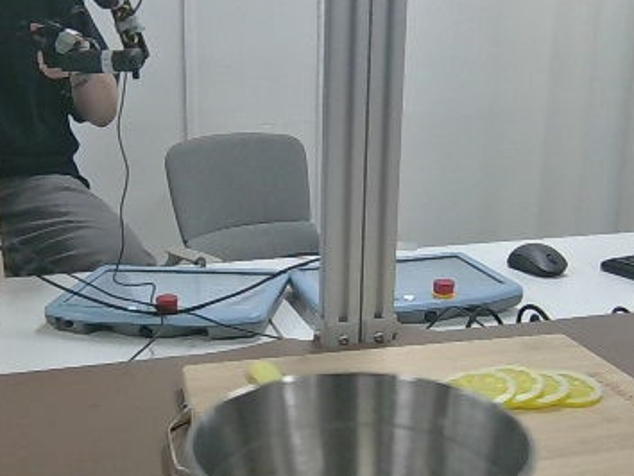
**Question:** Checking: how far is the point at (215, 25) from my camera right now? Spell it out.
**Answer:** Eight feet.

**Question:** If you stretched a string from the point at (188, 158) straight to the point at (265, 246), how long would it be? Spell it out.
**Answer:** One foot.

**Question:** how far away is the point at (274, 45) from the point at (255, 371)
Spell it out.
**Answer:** Seven feet.

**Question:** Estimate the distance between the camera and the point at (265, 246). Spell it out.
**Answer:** Seven feet.

